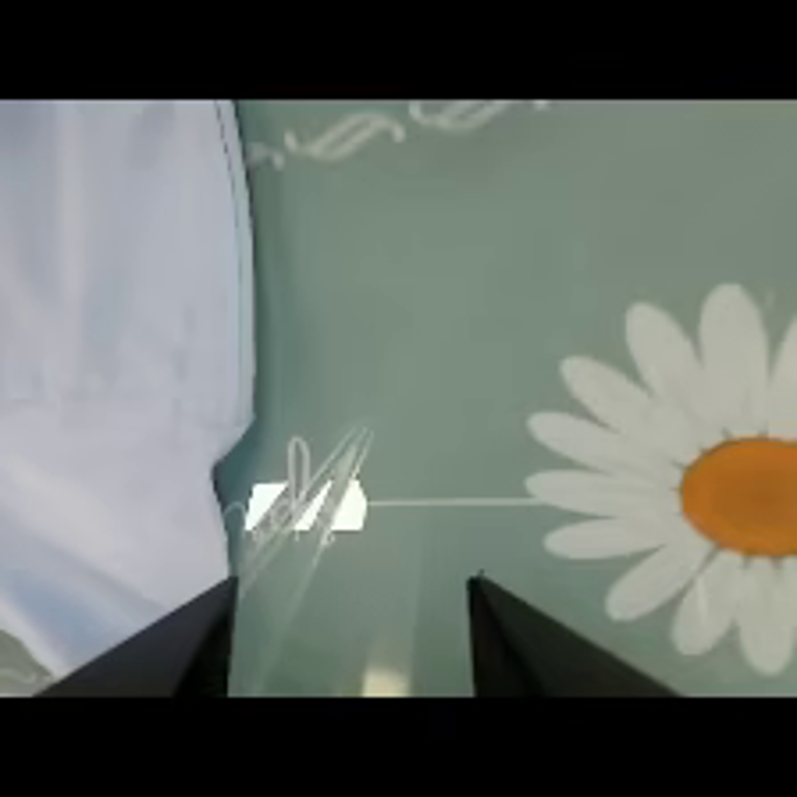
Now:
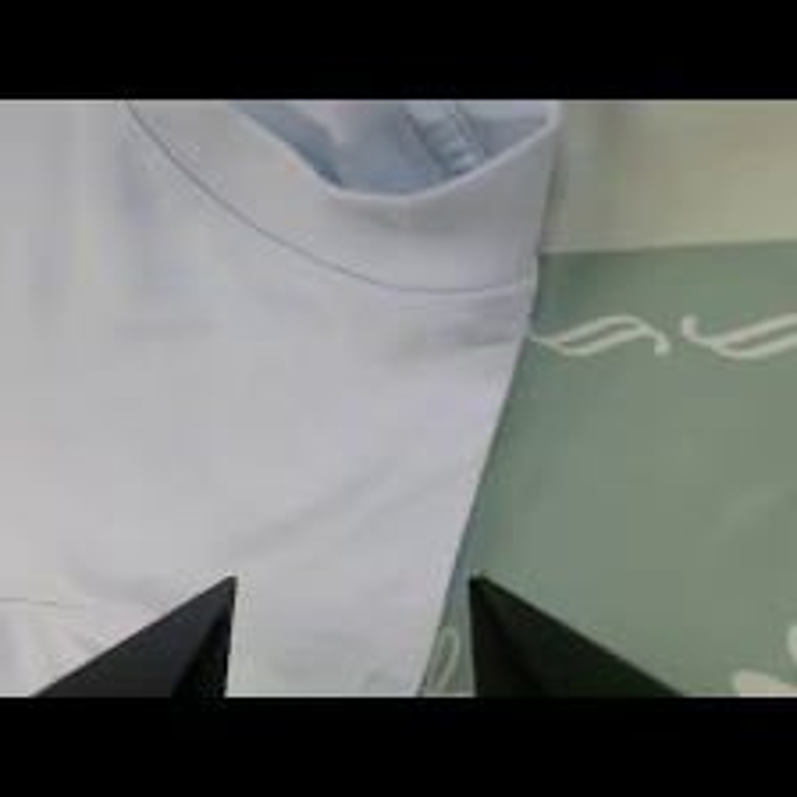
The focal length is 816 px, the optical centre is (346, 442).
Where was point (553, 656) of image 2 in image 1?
on the gripper
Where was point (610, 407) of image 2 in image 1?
[385, 196]
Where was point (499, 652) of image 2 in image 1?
on the gripper
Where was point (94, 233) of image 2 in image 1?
out of view
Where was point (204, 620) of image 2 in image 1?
on the gripper
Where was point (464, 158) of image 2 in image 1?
out of view
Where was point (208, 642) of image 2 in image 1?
on the gripper
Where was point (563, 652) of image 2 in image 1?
on the gripper
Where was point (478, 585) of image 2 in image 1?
on the gripper
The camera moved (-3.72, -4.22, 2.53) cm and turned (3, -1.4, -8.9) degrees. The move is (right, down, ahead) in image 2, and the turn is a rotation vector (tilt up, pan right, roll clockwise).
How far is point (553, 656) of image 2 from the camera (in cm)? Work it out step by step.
Same point in image 1: it moves with the camera, so can't triangulate
Estimated depth ≈ 14.8 cm
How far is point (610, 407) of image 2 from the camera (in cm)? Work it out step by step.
Same point in image 1: (385, 196)
Lens distortion: small
Corrected for the turn = (385, 196) rotated by (-3, 1.4, 8.9) degrees = (438, 252)
Shift in x = 438 - 610 = -172 px
Pixels from centre = 438 - 346 = 92 px
Depth = (focal length · move right - pixels from centre · move ahead) / shift = (816 · (-3.72) - 92 · 2.53) / (-172) = (-3035.52 - 232.76) / (-172) = -3268.28 / (-172) = 19.0 cm
